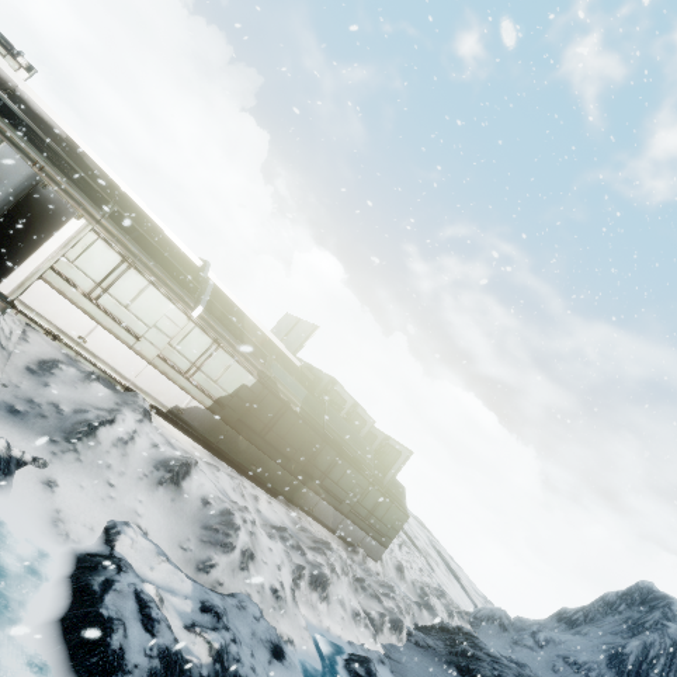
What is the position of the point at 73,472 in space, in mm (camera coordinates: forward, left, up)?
(7771, 4653, -2344)

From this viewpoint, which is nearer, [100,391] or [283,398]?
[100,391]

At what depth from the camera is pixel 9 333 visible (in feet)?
32.1

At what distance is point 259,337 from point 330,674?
1089cm

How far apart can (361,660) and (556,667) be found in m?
22.8

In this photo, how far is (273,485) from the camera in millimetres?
16628

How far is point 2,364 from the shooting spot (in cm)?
881

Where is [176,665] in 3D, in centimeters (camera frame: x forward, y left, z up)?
(560, 201, -402)

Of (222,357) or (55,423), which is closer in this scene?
(55,423)

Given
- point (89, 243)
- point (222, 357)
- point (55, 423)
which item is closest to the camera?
point (55, 423)

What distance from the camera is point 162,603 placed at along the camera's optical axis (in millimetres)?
6427

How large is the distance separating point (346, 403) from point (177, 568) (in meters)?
12.6

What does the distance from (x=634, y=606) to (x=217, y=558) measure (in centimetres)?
3436

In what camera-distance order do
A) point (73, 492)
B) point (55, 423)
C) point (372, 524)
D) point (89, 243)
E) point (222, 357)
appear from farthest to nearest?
1. point (372, 524)
2. point (222, 357)
3. point (89, 243)
4. point (55, 423)
5. point (73, 492)

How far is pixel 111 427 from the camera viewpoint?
9304mm

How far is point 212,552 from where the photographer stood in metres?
9.17

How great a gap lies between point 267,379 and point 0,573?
1067 centimetres

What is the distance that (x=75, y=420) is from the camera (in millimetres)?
8615

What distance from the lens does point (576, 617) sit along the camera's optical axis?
3232 centimetres

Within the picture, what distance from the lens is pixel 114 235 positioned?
1210cm

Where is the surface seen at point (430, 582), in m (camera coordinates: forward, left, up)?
(32.36, -6.36, -17.05)

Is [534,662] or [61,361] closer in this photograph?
[61,361]

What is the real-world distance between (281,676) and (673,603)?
33.7 meters
